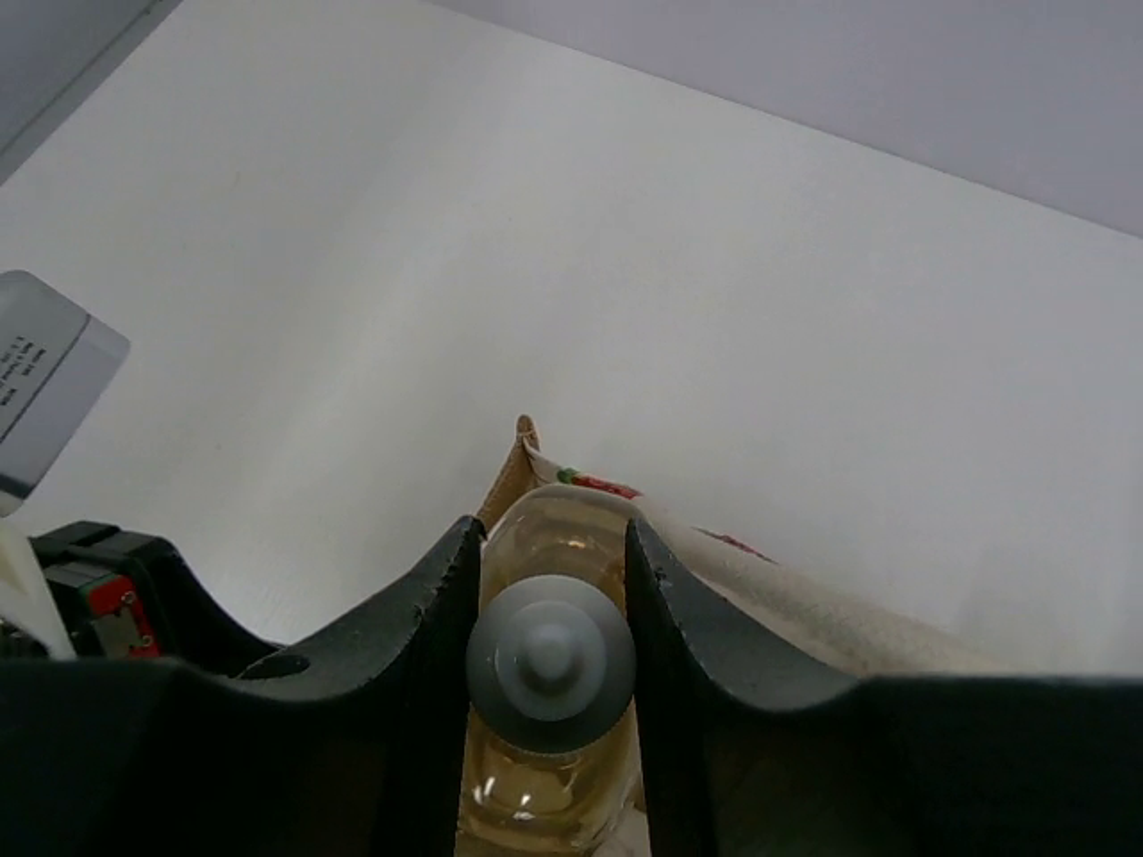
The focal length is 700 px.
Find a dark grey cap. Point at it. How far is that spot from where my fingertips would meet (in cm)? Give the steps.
Where the fingertips would meet: at (553, 529), depth ≈ 14.9 cm
Dark grey cap: at (549, 643), depth ≈ 11.2 cm
Forward = object depth - fingertip depth = 11.2 - 14.9 = -3.7 cm
Right of the fingertips ≈ 0.0 cm
Down from the fingertips ≈ 1.3 cm
Distance = √(forward² + right² + down²) = √((-3.7)² + 0.0² + 1.3²) = 3.9 cm
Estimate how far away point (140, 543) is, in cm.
15.1
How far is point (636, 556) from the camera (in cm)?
12.7
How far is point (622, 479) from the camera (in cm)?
41.6
